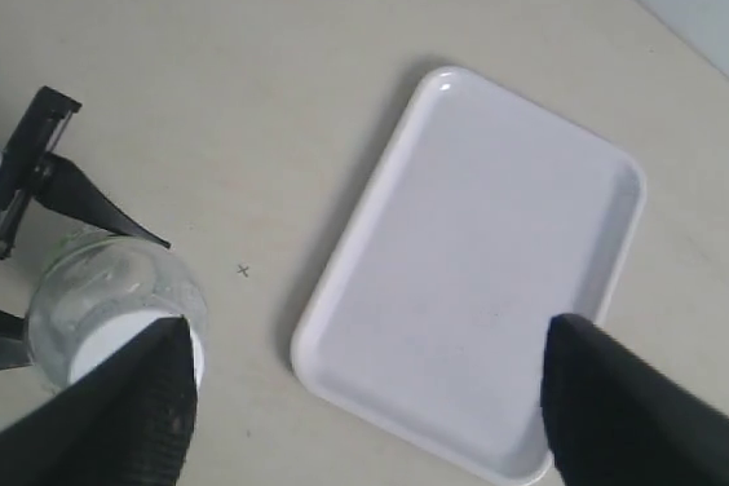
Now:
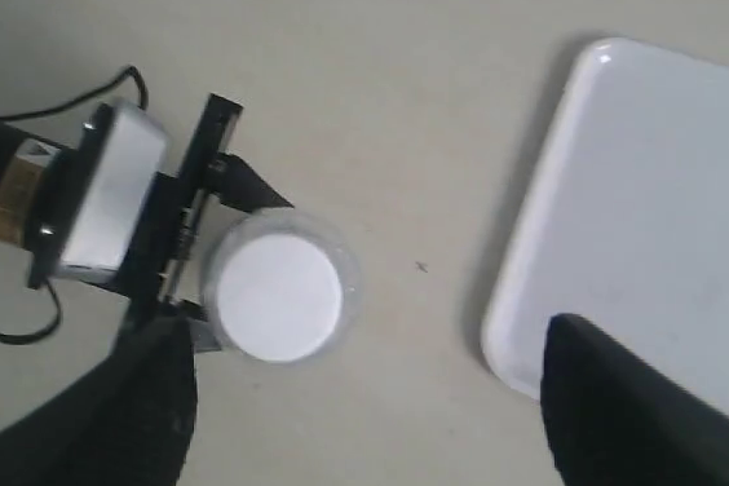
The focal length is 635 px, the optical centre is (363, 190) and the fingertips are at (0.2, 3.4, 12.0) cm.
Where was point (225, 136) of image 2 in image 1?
[55, 134]
